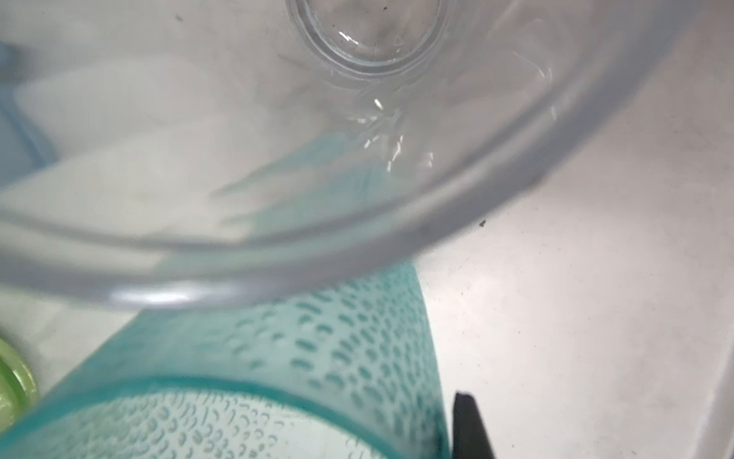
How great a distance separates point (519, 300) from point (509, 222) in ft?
0.110

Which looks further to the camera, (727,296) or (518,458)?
(518,458)

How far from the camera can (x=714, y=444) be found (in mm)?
186

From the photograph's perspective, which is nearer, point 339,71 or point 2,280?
point 339,71

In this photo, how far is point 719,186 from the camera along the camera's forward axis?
15.3 cm

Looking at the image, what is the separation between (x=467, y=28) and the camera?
0.148 meters

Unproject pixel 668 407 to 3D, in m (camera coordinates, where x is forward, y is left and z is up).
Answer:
(0.187, -0.140, -0.077)

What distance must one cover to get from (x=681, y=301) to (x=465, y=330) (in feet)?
0.311

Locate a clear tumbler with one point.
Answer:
(361, 5)

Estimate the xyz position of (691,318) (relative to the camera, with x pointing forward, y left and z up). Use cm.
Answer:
(17.2, -14.3, -3.7)

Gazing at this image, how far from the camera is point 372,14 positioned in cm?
15.1

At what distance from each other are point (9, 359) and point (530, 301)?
0.217 meters

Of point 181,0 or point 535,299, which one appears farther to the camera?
point 535,299

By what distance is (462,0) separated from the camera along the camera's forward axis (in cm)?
14.5

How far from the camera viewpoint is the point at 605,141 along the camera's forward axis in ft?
0.504

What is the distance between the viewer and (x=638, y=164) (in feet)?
0.508

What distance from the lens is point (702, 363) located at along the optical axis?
0.586 ft

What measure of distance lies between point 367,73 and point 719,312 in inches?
7.06

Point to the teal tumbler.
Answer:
(232, 400)
